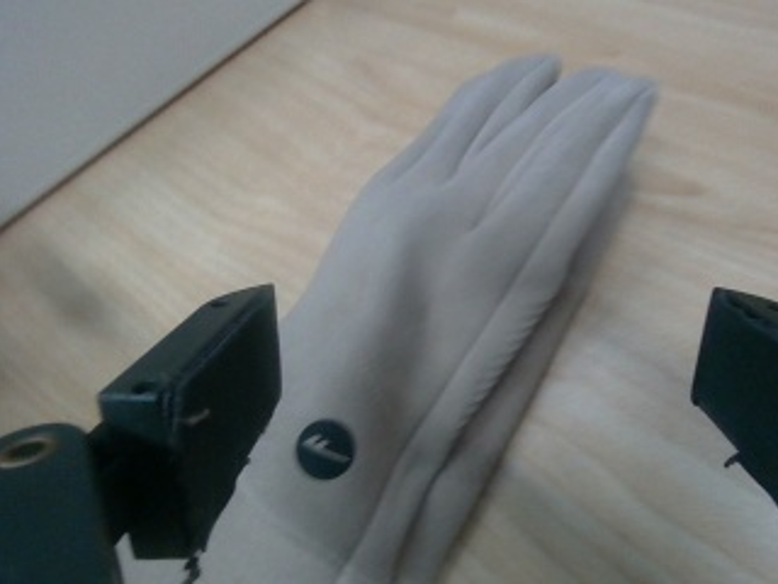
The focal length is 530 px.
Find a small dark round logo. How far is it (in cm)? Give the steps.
Position in the image: (324, 448)
Edge pixels: (325, 419), (325, 478)
Apparent size = 478 - 419 = 59 px
True size ~ 1.5 cm
Depth = focal length * true size / apparent size = 530 * 1.5 / 59 = 13.5 cm
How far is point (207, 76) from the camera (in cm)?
30.2
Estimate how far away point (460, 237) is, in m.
0.17
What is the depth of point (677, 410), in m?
0.16
